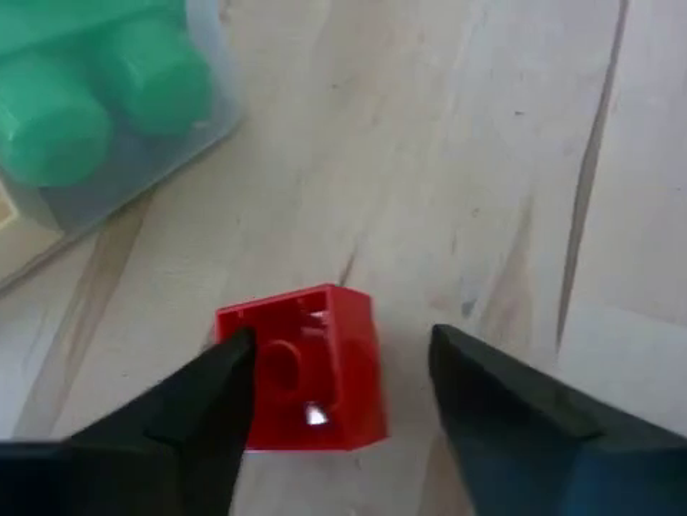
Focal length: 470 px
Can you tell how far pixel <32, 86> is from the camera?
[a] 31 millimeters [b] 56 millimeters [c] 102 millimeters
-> c
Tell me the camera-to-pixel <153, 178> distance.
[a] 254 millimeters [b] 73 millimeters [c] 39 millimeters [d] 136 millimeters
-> d
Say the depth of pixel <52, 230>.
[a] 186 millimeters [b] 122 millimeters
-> b
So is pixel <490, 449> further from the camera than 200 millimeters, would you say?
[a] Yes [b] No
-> b
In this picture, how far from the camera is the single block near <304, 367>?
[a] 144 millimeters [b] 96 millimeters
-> b
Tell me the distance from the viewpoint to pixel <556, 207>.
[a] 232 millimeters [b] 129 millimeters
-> b
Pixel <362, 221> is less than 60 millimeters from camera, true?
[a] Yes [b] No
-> b
